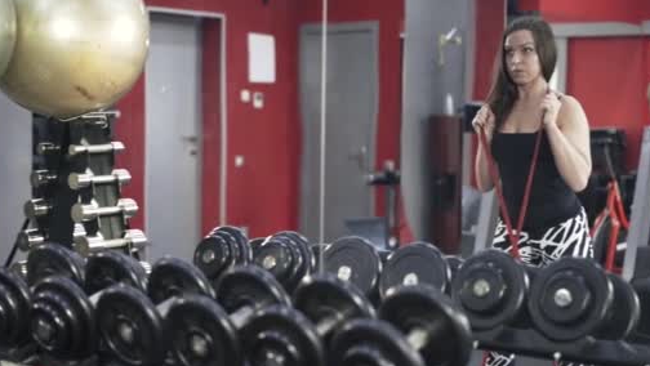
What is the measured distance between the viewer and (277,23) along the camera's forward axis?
5641 millimetres

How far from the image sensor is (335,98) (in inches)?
222

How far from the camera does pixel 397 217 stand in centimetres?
453

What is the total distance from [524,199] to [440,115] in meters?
1.69

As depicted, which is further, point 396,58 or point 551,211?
point 396,58

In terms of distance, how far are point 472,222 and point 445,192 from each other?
0.30 metres

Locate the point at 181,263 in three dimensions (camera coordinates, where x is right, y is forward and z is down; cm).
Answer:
(-27, 182, 15)

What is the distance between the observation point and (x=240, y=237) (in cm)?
231

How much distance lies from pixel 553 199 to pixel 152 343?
3.20 feet

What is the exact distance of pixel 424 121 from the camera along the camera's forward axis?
12.6ft

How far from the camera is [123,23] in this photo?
77.5 inches

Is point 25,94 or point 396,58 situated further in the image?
point 396,58

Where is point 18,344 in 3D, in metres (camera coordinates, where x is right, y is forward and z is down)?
(-0.60, 1.92, 0.32)

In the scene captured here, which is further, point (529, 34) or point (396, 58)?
point (396, 58)

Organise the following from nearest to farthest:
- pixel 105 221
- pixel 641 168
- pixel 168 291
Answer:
pixel 168 291 < pixel 105 221 < pixel 641 168

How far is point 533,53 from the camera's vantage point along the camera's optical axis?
2.20m

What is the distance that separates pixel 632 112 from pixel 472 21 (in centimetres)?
187

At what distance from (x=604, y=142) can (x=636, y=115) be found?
34.5 inches

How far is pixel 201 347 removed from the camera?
1591 mm

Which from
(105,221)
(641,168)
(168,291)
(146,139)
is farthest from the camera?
(146,139)

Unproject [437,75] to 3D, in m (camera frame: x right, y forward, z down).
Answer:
(0.44, 3.83, -0.42)

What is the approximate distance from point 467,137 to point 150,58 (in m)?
1.75

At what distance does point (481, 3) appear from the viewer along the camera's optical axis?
4.10 metres
